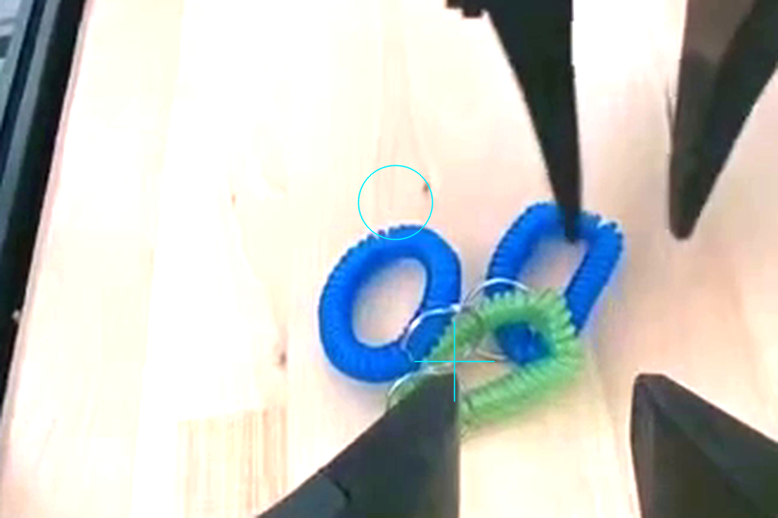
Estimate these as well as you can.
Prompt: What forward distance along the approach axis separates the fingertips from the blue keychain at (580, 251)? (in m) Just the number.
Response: 0.133

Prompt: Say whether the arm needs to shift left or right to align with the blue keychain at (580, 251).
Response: right

